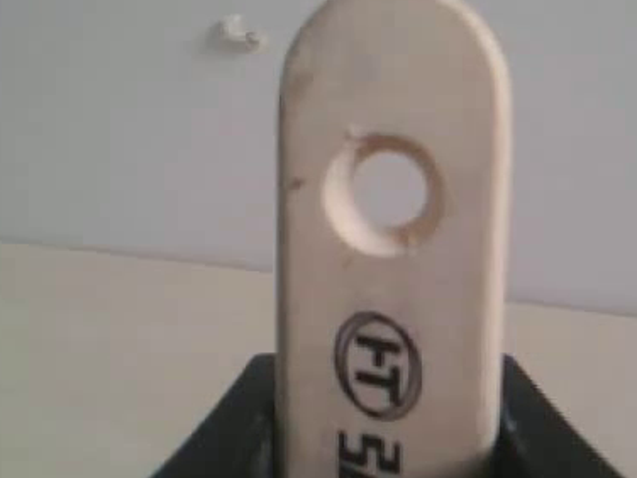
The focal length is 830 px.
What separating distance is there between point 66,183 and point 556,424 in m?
0.379

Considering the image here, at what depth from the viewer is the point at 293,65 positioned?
3.44 inches

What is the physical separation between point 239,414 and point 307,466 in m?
0.010

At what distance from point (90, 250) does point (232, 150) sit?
115 mm

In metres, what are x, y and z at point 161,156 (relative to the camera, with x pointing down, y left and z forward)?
(-0.040, 0.076, 0.410)

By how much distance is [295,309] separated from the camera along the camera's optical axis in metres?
0.091

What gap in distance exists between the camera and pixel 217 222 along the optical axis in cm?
42.1

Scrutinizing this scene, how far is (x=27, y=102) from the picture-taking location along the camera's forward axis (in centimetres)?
41.6

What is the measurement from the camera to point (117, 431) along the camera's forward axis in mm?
349

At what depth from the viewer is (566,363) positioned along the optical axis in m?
0.356

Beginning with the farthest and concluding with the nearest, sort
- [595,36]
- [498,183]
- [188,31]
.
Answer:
[188,31], [595,36], [498,183]

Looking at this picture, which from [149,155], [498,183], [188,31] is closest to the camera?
[498,183]

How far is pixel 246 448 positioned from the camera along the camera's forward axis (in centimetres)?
9.1

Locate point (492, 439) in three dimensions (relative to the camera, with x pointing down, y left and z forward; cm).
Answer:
(2.2, -1.9, 9.4)

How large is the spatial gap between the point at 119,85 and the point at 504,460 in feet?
1.105

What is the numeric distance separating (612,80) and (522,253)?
92 mm

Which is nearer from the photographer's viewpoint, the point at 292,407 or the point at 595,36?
the point at 292,407

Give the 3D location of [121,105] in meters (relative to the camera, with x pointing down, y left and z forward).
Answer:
(-0.063, 0.093, 0.401)

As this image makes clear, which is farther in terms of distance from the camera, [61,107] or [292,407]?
[61,107]

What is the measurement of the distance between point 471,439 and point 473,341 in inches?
0.42

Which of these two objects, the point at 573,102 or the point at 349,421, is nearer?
the point at 349,421

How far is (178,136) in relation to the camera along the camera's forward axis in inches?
15.76

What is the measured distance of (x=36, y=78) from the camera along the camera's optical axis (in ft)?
1.336
